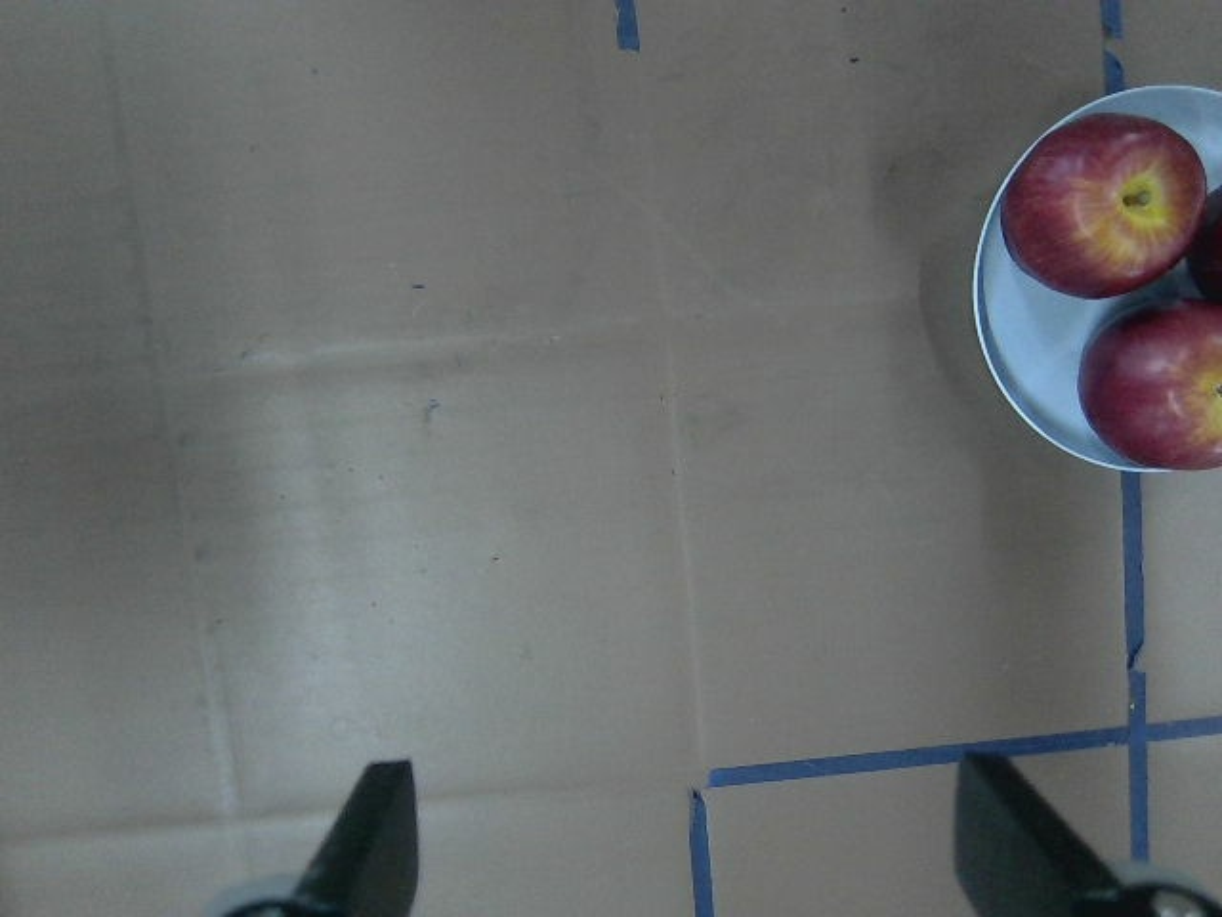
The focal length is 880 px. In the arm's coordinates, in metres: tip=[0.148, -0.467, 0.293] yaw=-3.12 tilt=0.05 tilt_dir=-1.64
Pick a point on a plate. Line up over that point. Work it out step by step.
Plate: pixel (1037, 329)
Going straight down, the gripper lands at: (639, 546)
Offset right in the image ≈ 0.199 m
Offset up in the image ≈ 0.106 m
Image right, in the arm's axes = (cos(yaw), sin(yaw)) = (cos(-3.12), sin(-3.12)) = (-1.000, -0.022)
Image up, in the arm's axes = (-sin(yaw), cos(yaw)) = (0.022, -1.000)
Move = offset right * image right + offset up * image up = 0.199 * (-1.000, -0.022) + 0.106 * (0.022, -1.000) = (-0.197, -0.110) m
Target = tip + move = (0.148, -0.467) + (-0.197, -0.110) = (-0.049, -0.577) m
Length of the move = sqrt((-0.197)^2 + (-0.110)^2) = 0.226 m
Already lined up (within 0.02 m)? 0.226 >= 0.02, so no
